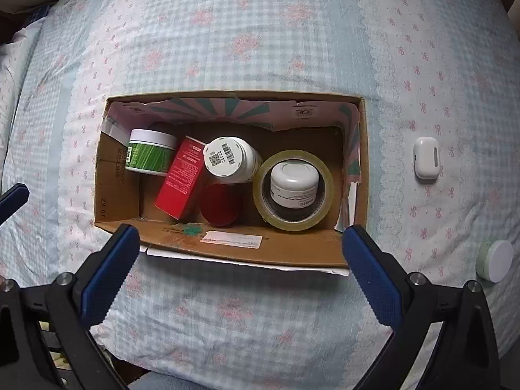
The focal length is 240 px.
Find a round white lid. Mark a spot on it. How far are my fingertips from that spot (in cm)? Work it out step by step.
Where the fingertips would meet: at (241, 226), depth ~ 12.9 cm
Round white lid: at (292, 175), depth ~ 25.9 cm
Ahead = object depth - fingertip depth = 25.9 - 12.9 = 13.0 cm
Right of the fingertips ~ 5.7 cm
Down from the fingertips ~ -2.0 cm
Total distance = sqrt(ahead**2 + right**2 + down**2) = sqrt(13.0**2 + 5.7**2 + (-2.0)**2) = 14.3 cm
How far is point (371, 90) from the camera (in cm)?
29.5
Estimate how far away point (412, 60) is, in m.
0.280
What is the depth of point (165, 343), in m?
0.310
